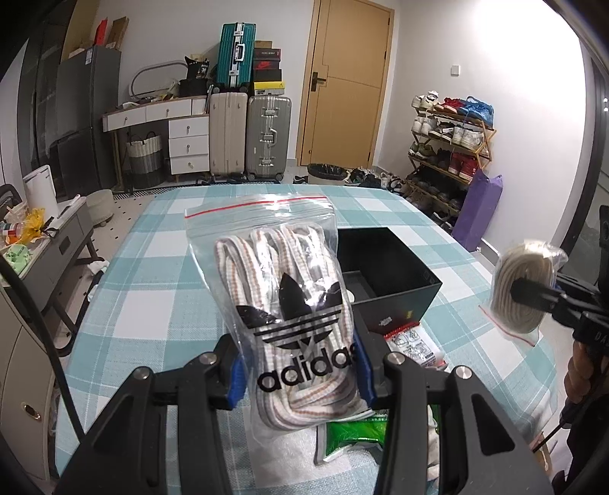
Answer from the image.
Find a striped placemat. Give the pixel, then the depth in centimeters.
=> No striped placemat in this image
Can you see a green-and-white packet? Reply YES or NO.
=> YES
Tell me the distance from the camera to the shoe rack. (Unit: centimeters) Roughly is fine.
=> 121 centimeters
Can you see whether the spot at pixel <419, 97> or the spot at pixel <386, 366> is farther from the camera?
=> The spot at pixel <419, 97>
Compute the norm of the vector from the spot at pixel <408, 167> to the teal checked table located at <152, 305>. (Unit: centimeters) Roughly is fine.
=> 237 centimeters
